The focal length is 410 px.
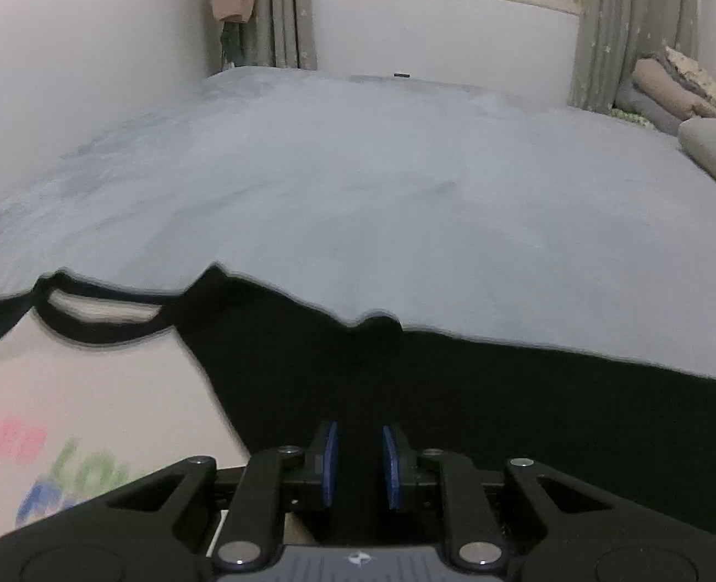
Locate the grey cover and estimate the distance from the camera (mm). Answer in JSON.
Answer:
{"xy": [411, 201], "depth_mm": 383}

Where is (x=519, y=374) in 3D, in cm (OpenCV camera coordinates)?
(8.3, 4.2, 19.6)

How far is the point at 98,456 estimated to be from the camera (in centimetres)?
15.7

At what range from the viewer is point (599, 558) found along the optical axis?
0.142 feet

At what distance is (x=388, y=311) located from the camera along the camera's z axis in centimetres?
25.0

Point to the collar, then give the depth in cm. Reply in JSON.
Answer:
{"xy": [103, 311], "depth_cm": 23.2}

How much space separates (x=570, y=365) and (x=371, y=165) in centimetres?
33.5

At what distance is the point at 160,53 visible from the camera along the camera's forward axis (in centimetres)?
163.5

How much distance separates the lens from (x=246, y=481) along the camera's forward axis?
0.074 metres

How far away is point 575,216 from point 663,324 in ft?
0.555

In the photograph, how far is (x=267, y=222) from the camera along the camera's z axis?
0.346m

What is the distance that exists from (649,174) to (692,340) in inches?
18.57

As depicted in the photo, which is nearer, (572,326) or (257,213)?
(572,326)

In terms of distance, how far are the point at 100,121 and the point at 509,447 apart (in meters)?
1.844

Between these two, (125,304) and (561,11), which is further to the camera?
(561,11)

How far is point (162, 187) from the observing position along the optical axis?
0.432 meters

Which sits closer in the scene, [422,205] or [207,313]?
[207,313]

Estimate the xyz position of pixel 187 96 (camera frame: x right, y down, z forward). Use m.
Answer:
(-0.458, -0.540, 0.953)

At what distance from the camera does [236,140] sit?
56.6 cm
